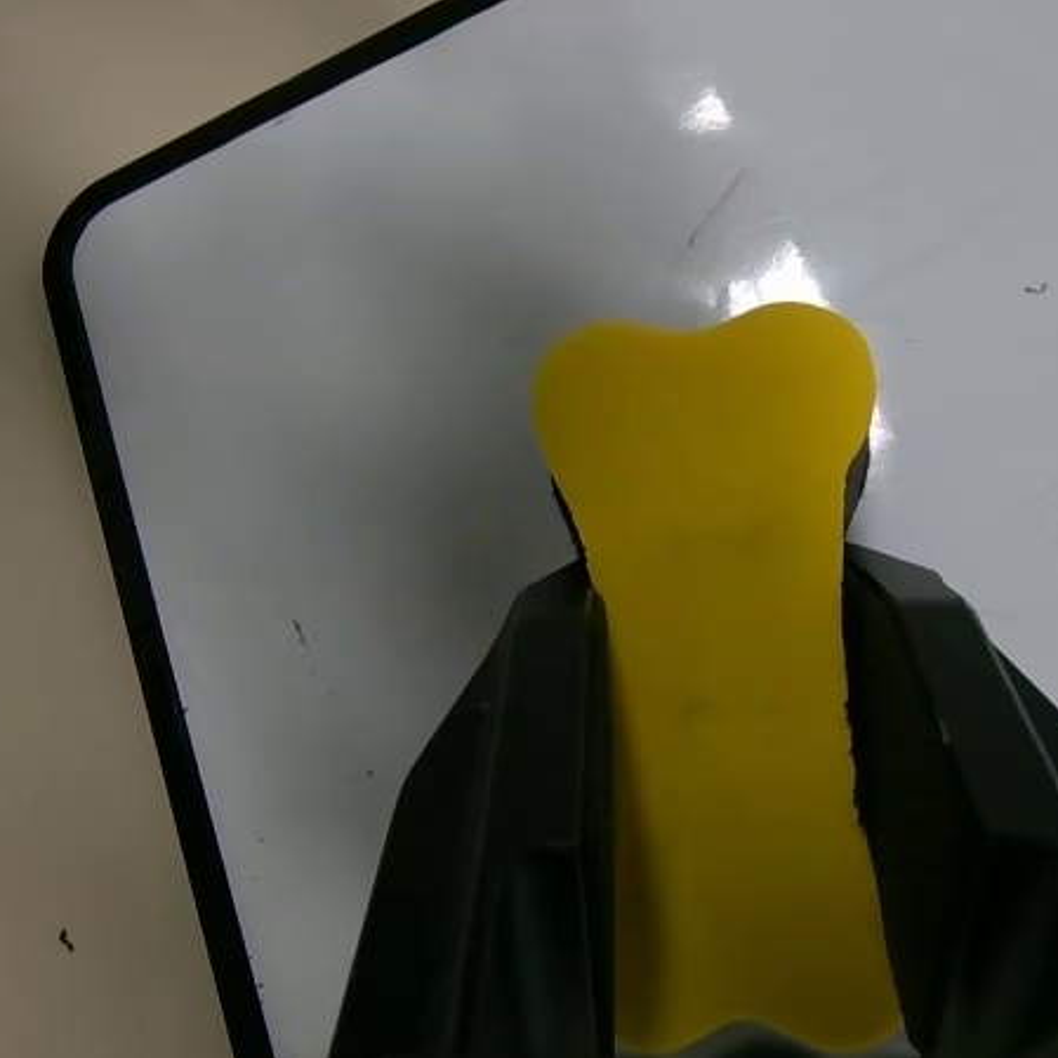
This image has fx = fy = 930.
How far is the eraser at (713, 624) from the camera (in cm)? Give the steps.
Physical span ≈ 6.0 cm
Edge pixels: (702, 331), (728, 1021)
Apparent span = √((728 − 702)² + (1021 − 331)²) = 690 px
Distance = focal length × physical span / apparent span = 930 × 6.0 / 690 = 8.1 cm
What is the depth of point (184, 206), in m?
0.121
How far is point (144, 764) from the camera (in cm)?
11.0
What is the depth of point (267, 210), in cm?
11.9
